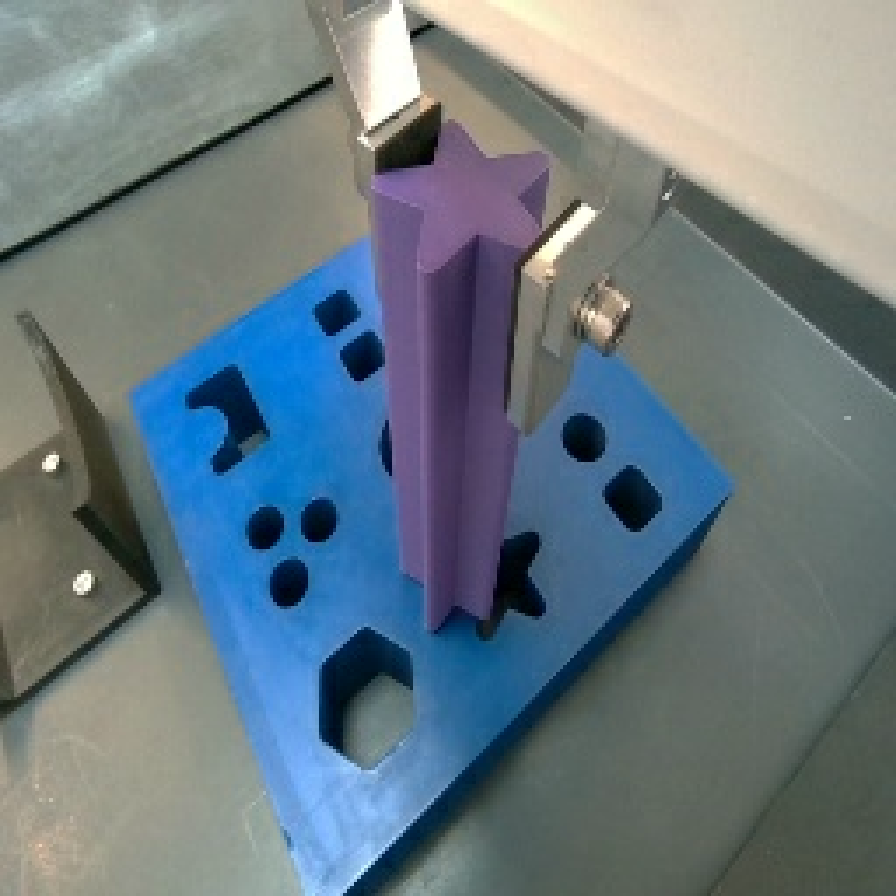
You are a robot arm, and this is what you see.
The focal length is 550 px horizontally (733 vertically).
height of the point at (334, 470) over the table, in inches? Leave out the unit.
1.9
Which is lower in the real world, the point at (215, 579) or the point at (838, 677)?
point at (838, 677)
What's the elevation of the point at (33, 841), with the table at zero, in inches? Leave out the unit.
0.0
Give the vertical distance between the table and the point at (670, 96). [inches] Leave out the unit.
9.2
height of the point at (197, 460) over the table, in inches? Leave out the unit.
1.9
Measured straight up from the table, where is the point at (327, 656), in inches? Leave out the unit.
1.9
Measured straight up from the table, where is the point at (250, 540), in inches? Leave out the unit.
1.8
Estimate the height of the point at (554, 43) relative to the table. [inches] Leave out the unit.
9.2
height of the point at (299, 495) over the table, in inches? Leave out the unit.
1.9
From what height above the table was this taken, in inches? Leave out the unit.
10.9
